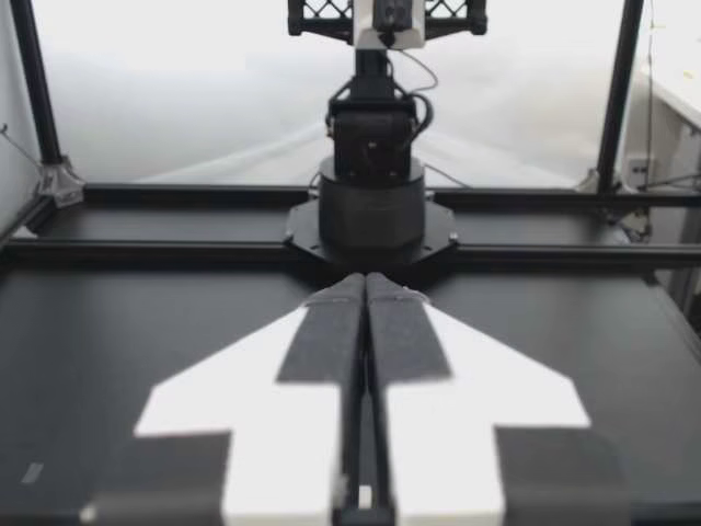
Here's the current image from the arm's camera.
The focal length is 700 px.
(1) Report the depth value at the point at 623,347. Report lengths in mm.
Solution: ~645 millimetres.
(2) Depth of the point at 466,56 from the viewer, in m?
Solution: ~0.897 metres.
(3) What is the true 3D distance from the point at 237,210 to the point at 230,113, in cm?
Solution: ~14.4 centimetres.
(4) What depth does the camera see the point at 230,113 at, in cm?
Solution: ~94.1 centimetres.
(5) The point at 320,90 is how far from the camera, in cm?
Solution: ~92.3 centimetres.
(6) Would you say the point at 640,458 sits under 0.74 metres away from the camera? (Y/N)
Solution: Y.
